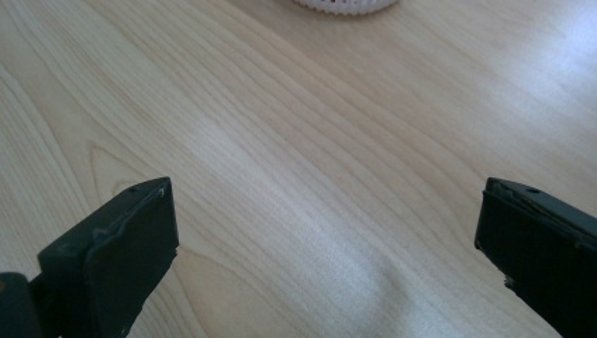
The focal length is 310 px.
In this picture, how far from the camera is pixel x=21, y=48? Answer in a sentence. It's about 8 inches away.
Determine whether pixel x=176, y=59 or pixel x=469, y=154 is closer to the camera. Answer in a sentence. Pixel x=469, y=154 is nearer.
What's the depth of pixel x=193, y=62 in this frame? Tell me briefly. 8 inches.
Range to pixel x=404, y=123? Answer in a sentence. The camera is 7 inches from pixel x=404, y=123.
